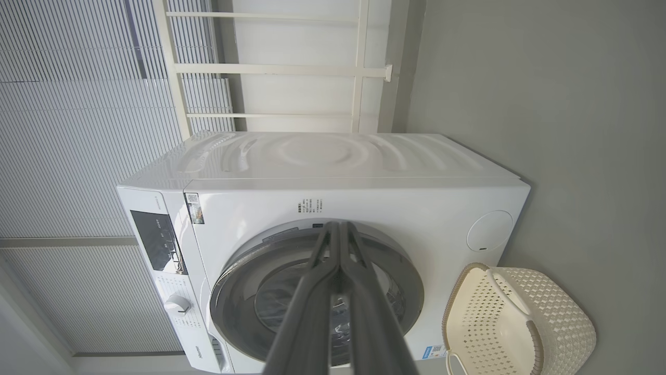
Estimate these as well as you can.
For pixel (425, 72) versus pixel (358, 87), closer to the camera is pixel (425, 72).
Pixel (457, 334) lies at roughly 25.3 inches from the camera.
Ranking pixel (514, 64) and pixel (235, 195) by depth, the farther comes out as pixel (514, 64).
